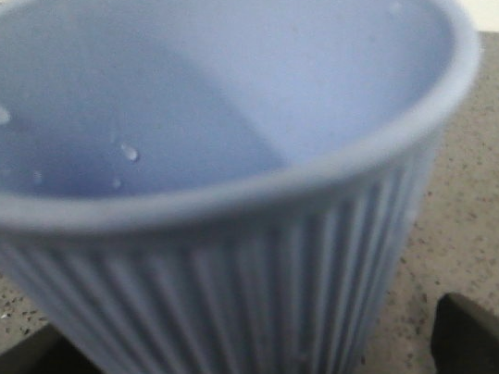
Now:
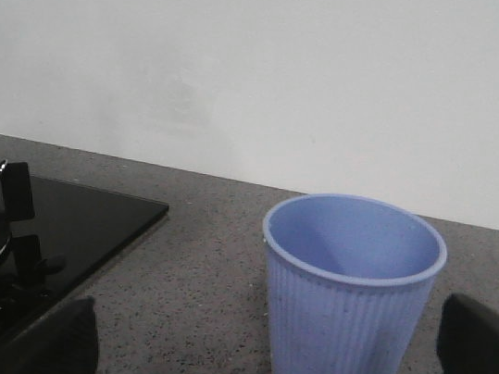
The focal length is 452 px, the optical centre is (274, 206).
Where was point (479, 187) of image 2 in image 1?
out of view
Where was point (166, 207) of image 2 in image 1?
hidden
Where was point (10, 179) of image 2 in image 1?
out of view
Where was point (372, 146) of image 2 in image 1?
out of view
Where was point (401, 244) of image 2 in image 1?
[371, 61]
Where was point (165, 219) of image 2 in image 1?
hidden
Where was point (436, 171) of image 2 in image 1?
out of view
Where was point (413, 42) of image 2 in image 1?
out of view
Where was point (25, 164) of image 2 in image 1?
out of view
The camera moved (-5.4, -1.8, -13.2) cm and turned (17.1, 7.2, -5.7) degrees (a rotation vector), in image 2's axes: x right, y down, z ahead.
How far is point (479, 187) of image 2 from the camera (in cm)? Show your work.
Same point in image 1: out of view, so can't triangulate
Depth ≈ 45.6 cm
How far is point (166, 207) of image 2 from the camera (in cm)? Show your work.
Same point in image 1: hidden, so can't triangulate
Depth ≈ 43.5 cm
